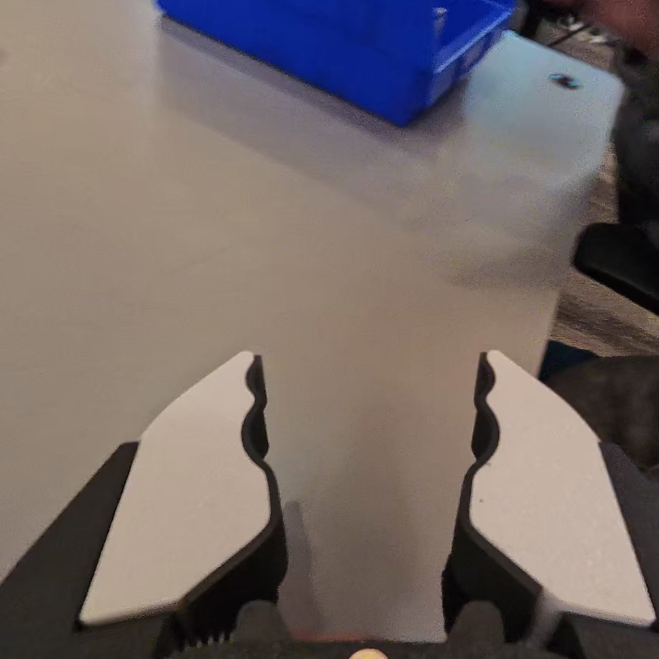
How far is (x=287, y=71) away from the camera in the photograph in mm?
418

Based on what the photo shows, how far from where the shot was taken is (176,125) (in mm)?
350

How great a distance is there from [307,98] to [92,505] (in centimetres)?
39.5

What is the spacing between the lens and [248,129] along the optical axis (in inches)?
14.13

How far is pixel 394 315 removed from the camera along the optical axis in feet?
0.83

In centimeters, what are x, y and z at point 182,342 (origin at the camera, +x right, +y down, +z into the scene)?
(-7.3, 0.9, 22.9)

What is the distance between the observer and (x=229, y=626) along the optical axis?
6.5cm

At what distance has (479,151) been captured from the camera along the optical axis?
38.3 cm

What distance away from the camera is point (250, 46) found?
0.42 meters

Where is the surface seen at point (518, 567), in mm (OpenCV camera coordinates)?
(29, 37, 57)

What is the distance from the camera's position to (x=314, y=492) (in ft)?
0.60

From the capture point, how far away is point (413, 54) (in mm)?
337

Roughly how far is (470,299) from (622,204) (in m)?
0.20

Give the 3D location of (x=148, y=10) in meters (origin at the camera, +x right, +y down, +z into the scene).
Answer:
(-0.162, -0.291, 0.462)

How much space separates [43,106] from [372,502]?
0.35 m

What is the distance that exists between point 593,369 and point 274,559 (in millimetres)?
338
